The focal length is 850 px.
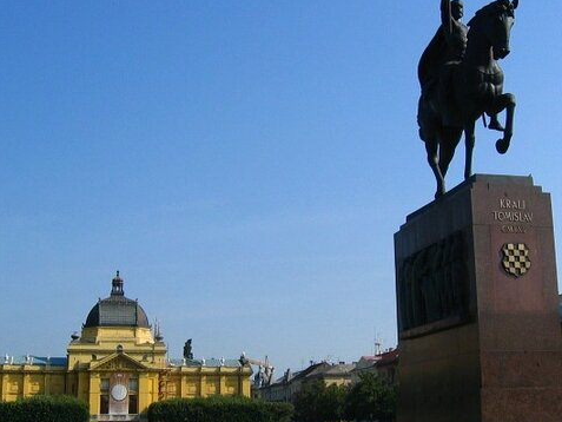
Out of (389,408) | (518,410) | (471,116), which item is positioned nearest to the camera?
(518,410)

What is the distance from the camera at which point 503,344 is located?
14.7 metres

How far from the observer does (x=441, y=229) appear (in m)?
16.6

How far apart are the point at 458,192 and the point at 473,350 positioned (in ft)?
9.87

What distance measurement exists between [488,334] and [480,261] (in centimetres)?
129

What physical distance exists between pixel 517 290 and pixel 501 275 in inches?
15.6

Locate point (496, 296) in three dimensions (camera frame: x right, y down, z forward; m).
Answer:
(3.79, 1.50, 14.88)

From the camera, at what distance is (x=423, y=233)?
57.6 feet

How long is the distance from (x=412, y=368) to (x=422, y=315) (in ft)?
3.99

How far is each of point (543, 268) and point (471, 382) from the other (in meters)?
2.47

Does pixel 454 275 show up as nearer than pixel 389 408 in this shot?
Yes

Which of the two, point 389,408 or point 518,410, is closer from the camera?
point 518,410

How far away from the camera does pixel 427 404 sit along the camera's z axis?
16680 millimetres

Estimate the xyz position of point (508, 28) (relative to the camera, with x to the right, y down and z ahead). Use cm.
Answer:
(441, -353, 1639)

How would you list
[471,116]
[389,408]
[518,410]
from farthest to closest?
[389,408]
[471,116]
[518,410]

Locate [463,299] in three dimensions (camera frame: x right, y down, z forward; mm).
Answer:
(3304, 1609, 15338)

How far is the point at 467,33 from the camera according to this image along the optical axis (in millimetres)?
17829

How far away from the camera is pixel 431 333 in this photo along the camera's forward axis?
16651 mm

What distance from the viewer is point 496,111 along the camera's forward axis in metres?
17.1

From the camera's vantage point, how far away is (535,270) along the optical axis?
15216mm

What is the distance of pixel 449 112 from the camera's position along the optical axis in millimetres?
18008

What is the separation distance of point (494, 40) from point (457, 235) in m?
3.93

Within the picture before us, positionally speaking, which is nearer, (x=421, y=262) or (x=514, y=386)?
(x=514, y=386)
